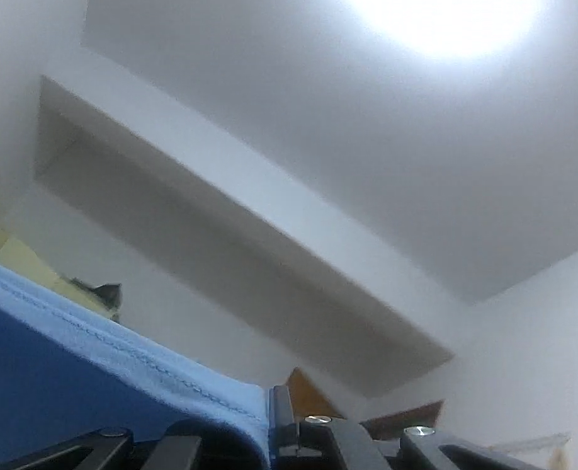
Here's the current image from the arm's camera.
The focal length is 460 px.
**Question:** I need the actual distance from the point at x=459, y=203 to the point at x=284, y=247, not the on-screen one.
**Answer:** Around 35.2 inches.

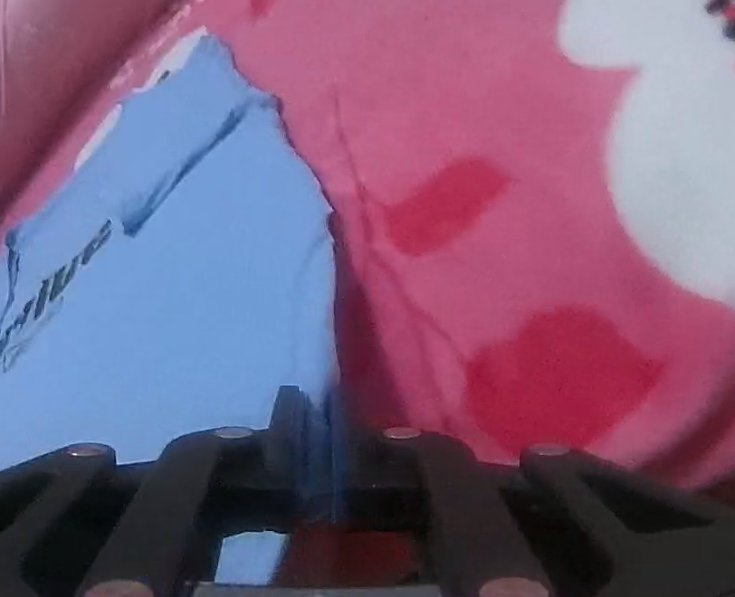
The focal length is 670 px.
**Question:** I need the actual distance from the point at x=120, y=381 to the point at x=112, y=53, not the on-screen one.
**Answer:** Around 25.1 inches.

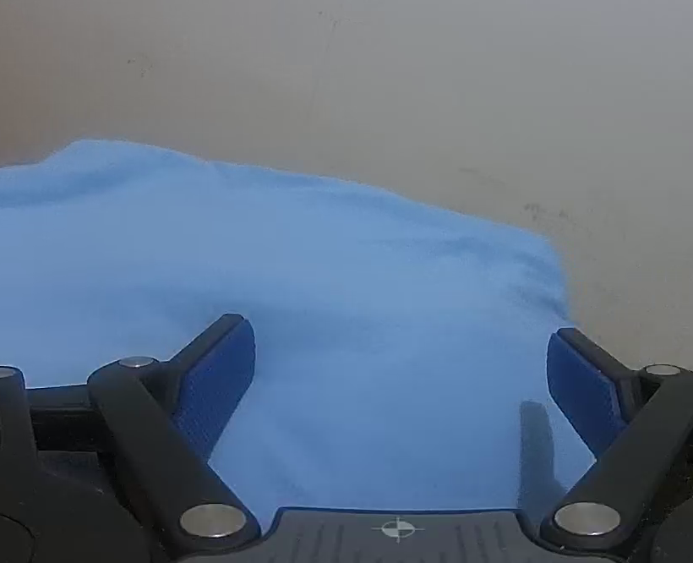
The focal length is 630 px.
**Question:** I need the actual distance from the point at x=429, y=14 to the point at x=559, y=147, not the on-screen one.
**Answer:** Around 13.0 inches.

